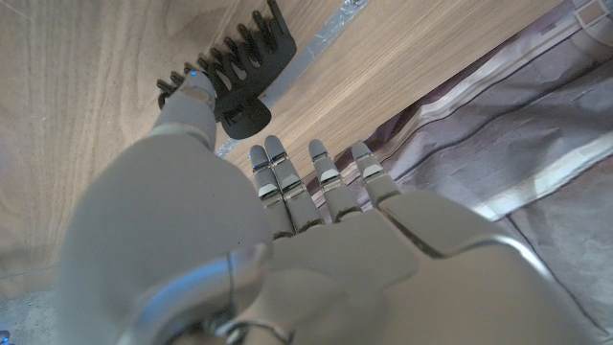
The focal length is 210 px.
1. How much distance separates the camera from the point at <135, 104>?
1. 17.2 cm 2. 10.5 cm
1
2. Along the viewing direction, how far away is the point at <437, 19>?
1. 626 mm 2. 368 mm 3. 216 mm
3
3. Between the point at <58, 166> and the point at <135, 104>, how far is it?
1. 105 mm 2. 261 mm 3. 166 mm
1
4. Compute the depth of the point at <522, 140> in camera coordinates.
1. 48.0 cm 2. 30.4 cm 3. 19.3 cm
2
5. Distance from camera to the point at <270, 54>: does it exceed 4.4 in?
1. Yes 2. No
1
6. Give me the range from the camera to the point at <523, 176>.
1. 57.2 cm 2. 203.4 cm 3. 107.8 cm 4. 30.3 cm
4
